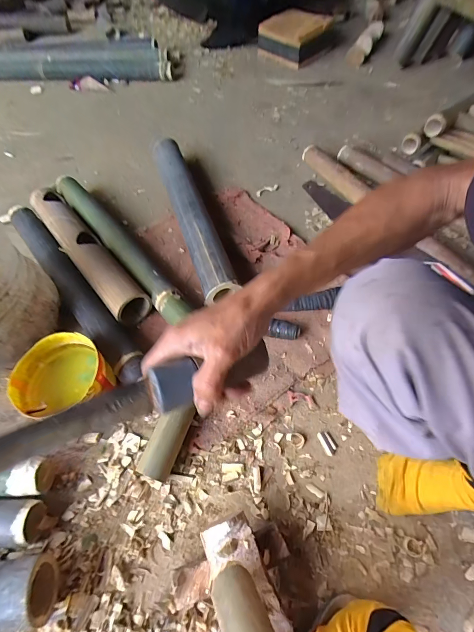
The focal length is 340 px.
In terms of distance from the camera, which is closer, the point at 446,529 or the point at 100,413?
the point at 100,413

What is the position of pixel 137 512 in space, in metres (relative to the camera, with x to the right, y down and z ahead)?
(-0.156, 0.309, 0.536)

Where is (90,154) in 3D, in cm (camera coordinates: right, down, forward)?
(-47.7, -52.5, 110.8)

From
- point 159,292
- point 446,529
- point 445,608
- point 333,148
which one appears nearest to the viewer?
point 445,608

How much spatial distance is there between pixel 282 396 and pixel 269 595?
287 millimetres

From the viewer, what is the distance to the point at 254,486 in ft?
1.800

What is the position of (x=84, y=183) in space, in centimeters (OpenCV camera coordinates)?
(-45.0, -39.0, 100.4)

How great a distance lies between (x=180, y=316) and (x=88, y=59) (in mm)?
1454

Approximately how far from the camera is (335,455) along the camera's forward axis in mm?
572

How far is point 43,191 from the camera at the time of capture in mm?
888

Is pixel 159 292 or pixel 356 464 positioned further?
pixel 159 292

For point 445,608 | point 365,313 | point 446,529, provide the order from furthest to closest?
point 446,529 → point 445,608 → point 365,313

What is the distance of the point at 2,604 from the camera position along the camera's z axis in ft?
1.342

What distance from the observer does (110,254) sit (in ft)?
2.484

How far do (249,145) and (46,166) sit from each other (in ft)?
2.172

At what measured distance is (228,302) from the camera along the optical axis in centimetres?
27.9

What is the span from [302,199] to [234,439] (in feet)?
2.116

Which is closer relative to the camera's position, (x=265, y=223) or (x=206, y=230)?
(x=206, y=230)

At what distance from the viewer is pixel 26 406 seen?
571 millimetres

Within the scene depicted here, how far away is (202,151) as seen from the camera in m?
1.164

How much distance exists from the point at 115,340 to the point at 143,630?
43.6cm

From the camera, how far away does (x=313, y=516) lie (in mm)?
523

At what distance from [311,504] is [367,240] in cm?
42.7
